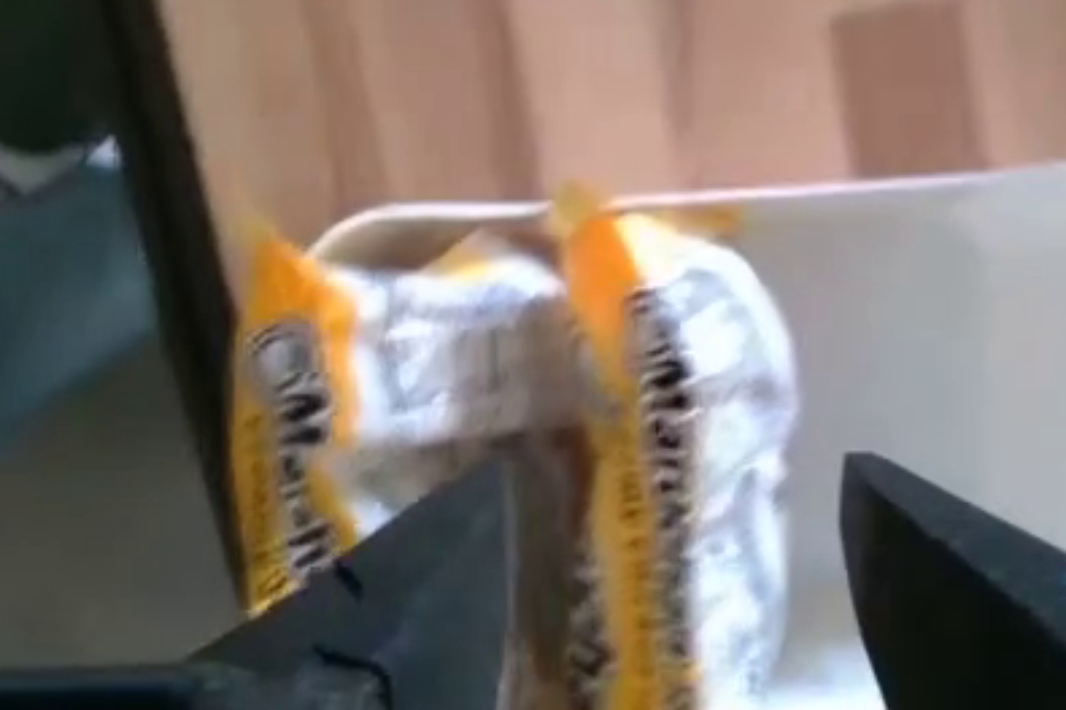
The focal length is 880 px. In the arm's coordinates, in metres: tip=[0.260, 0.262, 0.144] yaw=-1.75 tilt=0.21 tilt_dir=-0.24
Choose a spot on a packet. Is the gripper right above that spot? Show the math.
Packet: pixel (684, 338)
Going straight down, the gripper lands at: (666, 416)
Error right in the picture ≈ 0.003 m
Error up in the picture ≈ 0.014 m
Picture right, in the arm's axes = (cos(yaw), sin(yaw)) = (cos(-1.75), sin(-1.75)) = (-0.178, -0.984)
Picture up, in the arm's axes = (-sin(yaw), cos(yaw)) = (0.984, -0.178)
Move = error right * picture right + error up * picture up = 0.003 * (-0.178, -0.984) + 0.014 * (0.984, -0.178) = (0.013, -0.005) m
Target = tip + move = (0.260, 0.262) + (0.013, -0.005) = (0.273, 0.257) m
Length of the move = sqrt(0.013^2 + (-0.005)^2) = 0.014 m
Lined up (within 0.02 m)? 0.014 < 0.02, so yes
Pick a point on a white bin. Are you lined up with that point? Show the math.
White bin: pixel (964, 284)
Going straight down, the gripper lands at: (666, 416)
Error right in the picture ≈ 0.099 m
Error up in the picture ≈ 0.013 m
Picture right, in the arm's axes = (cos(yaw), sin(yaw)) = (cos(-1.75), sin(-1.75)) = (-0.178, -0.984)
Picture up, in the arm's axes = (-sin(yaw), cos(yaw)) = (0.984, -0.178)
Move = error right * picture right + error up * picture up = 0.099 * (-0.178, -0.984) + 0.013 * (0.984, -0.178) = (-0.005, -0.100) m
Target = tip + move = (0.260, 0.262) + (-0.005, -0.100) = (0.255, 0.162) m
Length of the move = sqrt((-0.005)^2 + (-0.100)^2) = 0.100 m
Lined up (within 0.02 m)? 0.100 >= 0.02, so no
